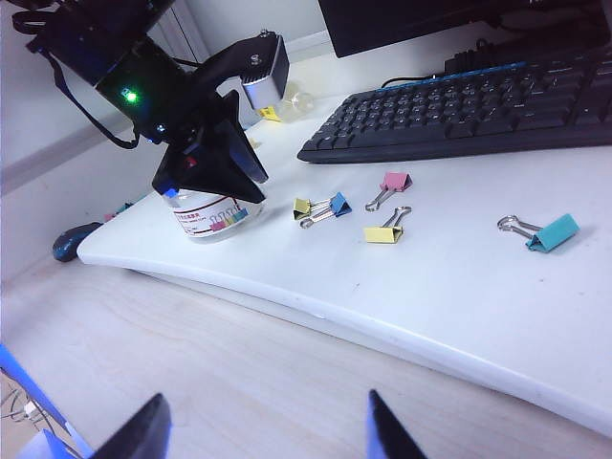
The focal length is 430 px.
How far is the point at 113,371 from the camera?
1.387 ft

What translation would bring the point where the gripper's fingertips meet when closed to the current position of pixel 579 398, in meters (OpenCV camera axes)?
(0.121, 0.034, 0.086)

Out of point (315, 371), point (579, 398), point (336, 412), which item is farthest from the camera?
point (315, 371)

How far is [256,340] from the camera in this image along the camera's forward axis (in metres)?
0.383

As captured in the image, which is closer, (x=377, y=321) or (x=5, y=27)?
(x=377, y=321)

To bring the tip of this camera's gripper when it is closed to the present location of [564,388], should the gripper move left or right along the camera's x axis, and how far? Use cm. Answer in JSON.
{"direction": "right", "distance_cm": 11.8}

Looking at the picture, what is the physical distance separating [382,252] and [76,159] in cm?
70.0

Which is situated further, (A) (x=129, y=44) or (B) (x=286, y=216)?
(B) (x=286, y=216)

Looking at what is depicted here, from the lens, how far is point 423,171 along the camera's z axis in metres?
0.403

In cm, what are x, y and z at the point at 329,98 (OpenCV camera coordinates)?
(3.1, -22.7, 76.7)

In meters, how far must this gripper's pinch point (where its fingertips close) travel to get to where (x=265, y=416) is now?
0.235

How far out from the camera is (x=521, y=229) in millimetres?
281

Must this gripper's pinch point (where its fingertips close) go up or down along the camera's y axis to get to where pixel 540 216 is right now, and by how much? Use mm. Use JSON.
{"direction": "up", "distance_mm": 45}

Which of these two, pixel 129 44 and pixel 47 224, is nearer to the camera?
pixel 129 44

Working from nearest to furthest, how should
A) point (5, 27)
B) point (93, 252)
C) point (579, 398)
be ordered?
point (579, 398) → point (93, 252) → point (5, 27)

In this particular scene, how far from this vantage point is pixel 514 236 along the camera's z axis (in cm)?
28.1

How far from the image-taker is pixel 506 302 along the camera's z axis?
0.239 m

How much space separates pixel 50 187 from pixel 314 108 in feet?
1.600

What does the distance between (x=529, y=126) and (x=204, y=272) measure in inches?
12.05

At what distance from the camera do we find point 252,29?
0.830 m

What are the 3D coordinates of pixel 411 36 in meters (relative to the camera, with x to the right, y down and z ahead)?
(0.120, -0.229, 0.523)

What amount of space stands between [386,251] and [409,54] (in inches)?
16.94

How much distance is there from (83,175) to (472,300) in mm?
778

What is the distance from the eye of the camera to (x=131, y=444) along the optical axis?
0.082m

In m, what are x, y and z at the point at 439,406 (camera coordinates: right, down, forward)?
(0.077, 0.108, 0.264)

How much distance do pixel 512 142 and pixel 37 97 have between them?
2.553ft

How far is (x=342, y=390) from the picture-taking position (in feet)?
0.992
